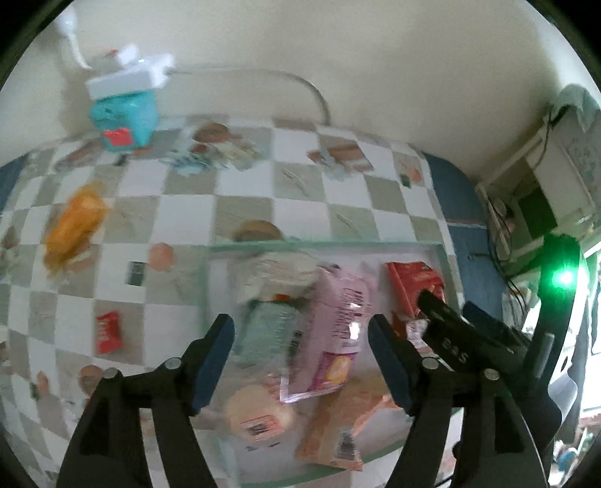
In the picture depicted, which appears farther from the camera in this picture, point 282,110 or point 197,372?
point 282,110

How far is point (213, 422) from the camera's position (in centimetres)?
16.4

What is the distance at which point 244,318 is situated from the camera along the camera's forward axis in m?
0.204

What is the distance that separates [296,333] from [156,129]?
1.104ft

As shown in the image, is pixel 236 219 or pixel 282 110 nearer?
pixel 236 219

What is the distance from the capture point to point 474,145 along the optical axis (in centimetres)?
36.2

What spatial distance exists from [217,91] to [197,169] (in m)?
0.129

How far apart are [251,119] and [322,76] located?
4.88 inches

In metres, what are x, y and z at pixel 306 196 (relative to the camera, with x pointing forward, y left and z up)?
(0.273, -0.008, 0.074)

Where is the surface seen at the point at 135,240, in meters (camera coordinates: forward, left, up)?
(0.200, 0.175, 0.019)

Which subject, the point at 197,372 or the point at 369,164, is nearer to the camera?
the point at 197,372

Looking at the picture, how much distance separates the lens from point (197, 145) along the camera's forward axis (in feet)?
0.856

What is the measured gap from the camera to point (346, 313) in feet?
0.488

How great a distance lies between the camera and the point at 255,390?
135 mm

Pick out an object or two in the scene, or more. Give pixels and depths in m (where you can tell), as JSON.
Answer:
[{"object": "orange snack", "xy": [73, 225]}, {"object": "small red packet", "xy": [108, 332], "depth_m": 0.147}, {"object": "tray", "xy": [323, 246], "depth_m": 0.232}, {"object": "pink bag", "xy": [338, 330], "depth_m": 0.148}]

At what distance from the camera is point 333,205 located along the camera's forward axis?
279 mm

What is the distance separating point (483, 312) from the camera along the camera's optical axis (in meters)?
0.176

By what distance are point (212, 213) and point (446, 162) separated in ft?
1.630
